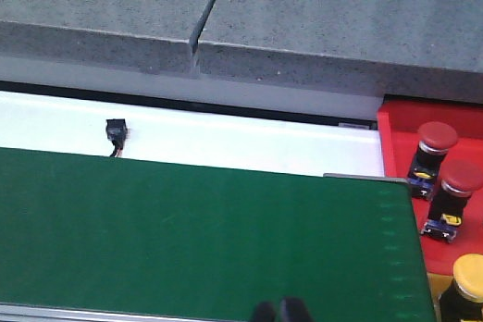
From which side should air be blown at the red button located at [438, 134] to move it away from the photo's middle, left or right?
(1) left
(2) right
-> (1) left
Would tapping the red button located at [438, 134] from the right move it closer to the middle of the image?
(1) no
(2) yes
-> (2) yes
